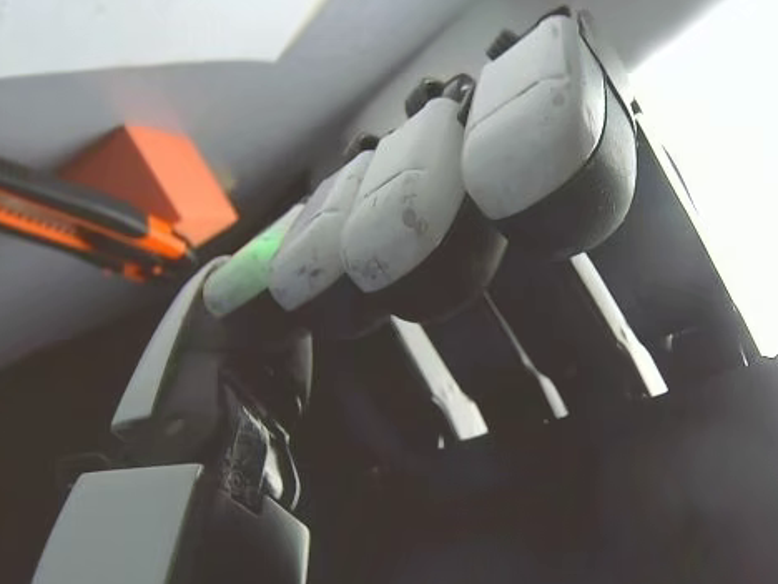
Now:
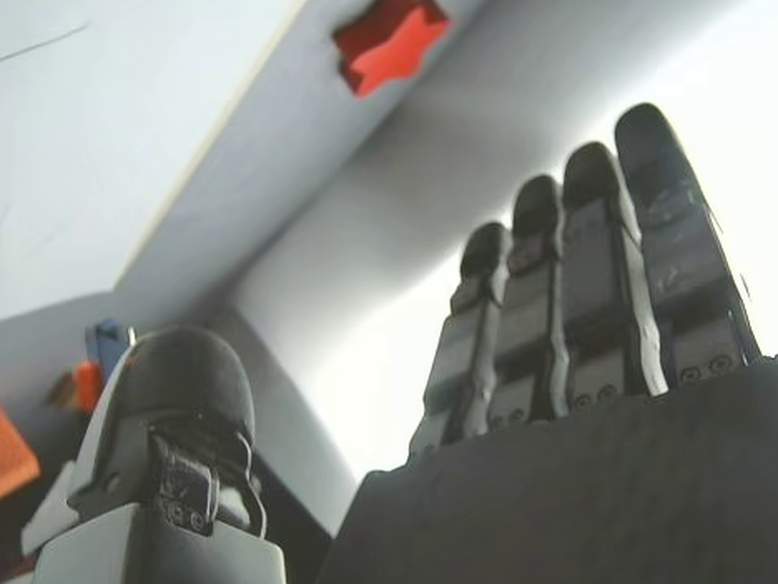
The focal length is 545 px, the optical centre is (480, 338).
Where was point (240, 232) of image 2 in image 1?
[390, 33]
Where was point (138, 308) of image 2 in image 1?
[279, 108]
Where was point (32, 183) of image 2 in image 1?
out of view
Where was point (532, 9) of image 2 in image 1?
out of view
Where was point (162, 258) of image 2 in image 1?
[323, 40]
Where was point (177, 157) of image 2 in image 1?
out of view
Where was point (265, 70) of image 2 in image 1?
out of view
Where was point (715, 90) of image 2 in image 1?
out of view
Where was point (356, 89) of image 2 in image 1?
out of view
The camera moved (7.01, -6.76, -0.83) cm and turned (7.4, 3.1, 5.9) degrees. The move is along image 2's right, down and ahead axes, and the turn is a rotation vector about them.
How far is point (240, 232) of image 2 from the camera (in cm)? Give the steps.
In image 1: (390, 33)
Lens distortion: small
With the camera's turn undone = (390, 33) rotated by (-7.4, -3.1, -5.9) degrees = (340, 128)
Parallax in y = 128 - 232 = -104 px
Pixels from centre = 128 - 338 = -210 px
Depth = (focal length * move down - pixels from centre * move ahead) / parallax = (545 * (-6.76) - (-210) * (-0.83)) / (-104) = (-3684.2 - 174.3) / (-104) = -3858.5 / (-104) = 37.1 cm
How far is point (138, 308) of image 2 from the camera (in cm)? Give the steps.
In image 1: (279, 108)
Lens distortion: small
With the camera's turn undone = (279, 108) rotated by (-7.4, -3.1, -5.9) degrees = (235, 205)
Parallax in y = 205 - 308 = -103 px
Pixels from centre = 205 - 338 = -133 px
Depth = (focal length * move down - pixels from centre * move ahead) / parallax = (545 * (-6.76) - (-133) * (-0.83)) / (-103) = (-3684.2 - 110.39) / (-103) = -3794.59 / (-103) = 36.8 cm
